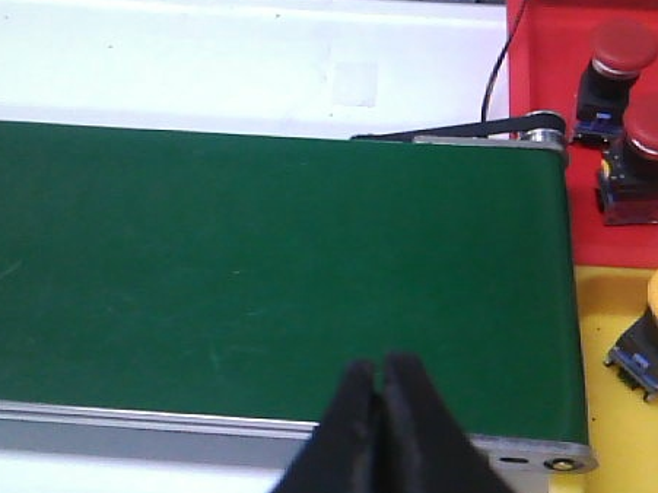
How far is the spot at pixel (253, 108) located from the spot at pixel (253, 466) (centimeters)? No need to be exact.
I'd say 23 cm.
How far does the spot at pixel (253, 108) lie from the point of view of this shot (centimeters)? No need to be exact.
Estimated at 48 cm.
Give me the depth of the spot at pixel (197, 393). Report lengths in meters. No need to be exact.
0.30 m from the camera.
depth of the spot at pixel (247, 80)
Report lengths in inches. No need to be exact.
Looks like 19 in.
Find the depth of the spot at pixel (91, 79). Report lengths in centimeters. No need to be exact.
50 cm, roughly.
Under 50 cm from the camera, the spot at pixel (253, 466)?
Yes.
